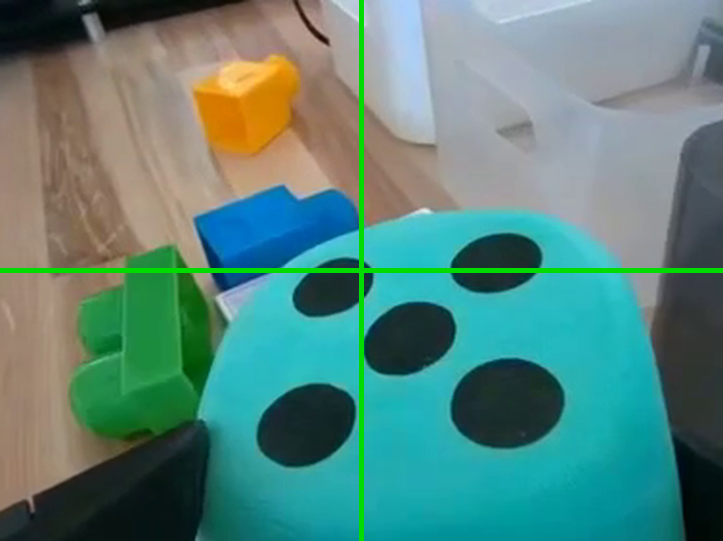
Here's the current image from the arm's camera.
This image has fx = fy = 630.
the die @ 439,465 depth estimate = 10 cm
